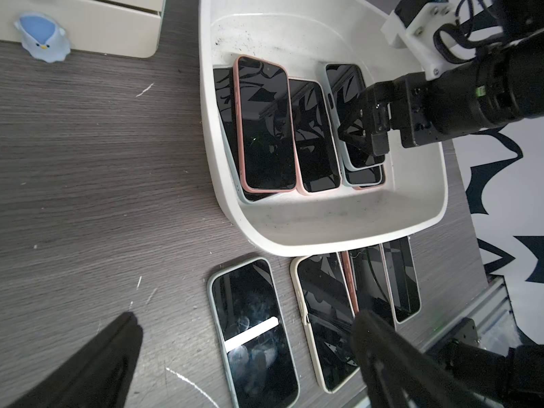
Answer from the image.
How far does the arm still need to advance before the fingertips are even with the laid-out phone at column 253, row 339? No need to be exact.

0.09m

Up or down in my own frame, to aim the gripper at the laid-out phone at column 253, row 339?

down

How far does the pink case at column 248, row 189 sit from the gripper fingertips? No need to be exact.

0.16m

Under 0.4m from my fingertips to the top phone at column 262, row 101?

yes

